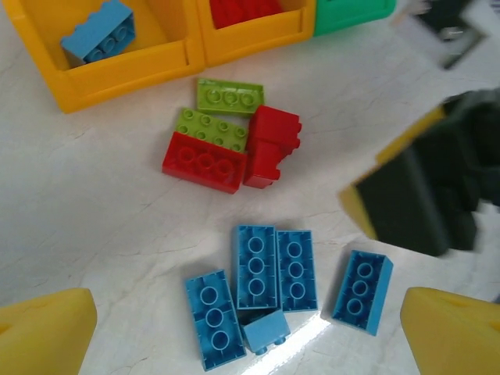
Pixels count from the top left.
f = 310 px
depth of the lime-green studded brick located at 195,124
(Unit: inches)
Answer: 10.6 inches
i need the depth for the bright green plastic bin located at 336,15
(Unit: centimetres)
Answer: 30.9 centimetres
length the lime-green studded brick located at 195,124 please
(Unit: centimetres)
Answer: 6.2 centimetres
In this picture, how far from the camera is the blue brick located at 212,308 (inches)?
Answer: 8.8 inches
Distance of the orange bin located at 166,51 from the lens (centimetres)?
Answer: 24.1 centimetres
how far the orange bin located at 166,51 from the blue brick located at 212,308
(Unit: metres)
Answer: 0.200 metres
